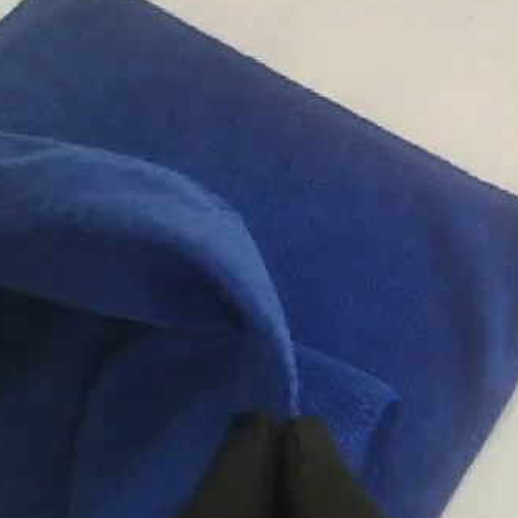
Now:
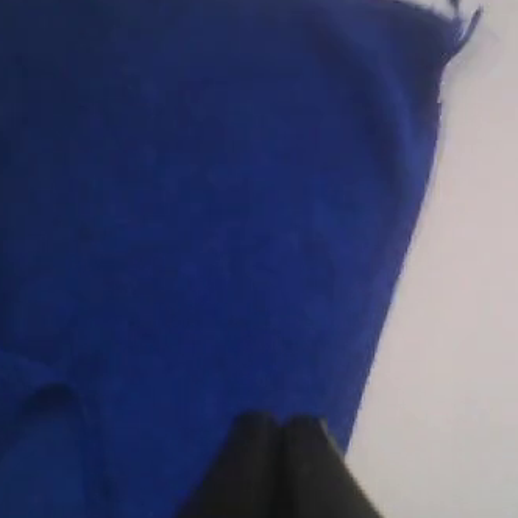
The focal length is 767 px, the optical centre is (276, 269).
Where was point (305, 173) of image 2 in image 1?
[381, 366]
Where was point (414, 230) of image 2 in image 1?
[479, 449]
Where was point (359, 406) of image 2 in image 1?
out of view
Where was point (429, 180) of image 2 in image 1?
[509, 399]
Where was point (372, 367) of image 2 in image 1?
out of view
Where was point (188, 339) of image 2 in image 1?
out of view
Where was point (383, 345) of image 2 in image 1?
out of view
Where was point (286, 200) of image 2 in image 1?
[356, 388]
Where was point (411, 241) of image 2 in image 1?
[473, 459]
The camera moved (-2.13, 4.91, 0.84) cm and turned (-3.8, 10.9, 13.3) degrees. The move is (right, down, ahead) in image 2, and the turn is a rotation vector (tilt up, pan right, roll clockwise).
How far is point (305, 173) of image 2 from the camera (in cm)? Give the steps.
Match in image 1: (381, 366)
Lens distortion: small
Corrected for the turn = (381, 366) rotated by (3.8, -10.9, -13.3) degrees = (249, 305)
Shift in y = 305 - 173 = 132 px
Pixels from centre = 305 - 269 = 36 px
Depth = (focal length × move down - pixels from centre × move ahead) / shift = (767 × 4.91 - 36 × 0.84) / 132 = (3765.97 - 30.24) / 132 = 3735.73 / 132 = 28.3 cm
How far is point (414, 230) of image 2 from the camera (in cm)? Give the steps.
Match in image 1: (479, 449)
Lens distortion: small
Corrected for the turn = (479, 449) rotated by (3.8, -10.9, -13.3) degrees = (357, 359)
Shift in y = 359 - 230 = 129 px
Pixels from centre = 359 - 269 = 90 px
Depth = (focal length × move down - pixels from centre × move ahead) / shift = (767 × 4.91 - 90 × 0.84) / 129 = (3765.97 - 75.6) / 129 = 3690.37 / 129 = 28.6 cm
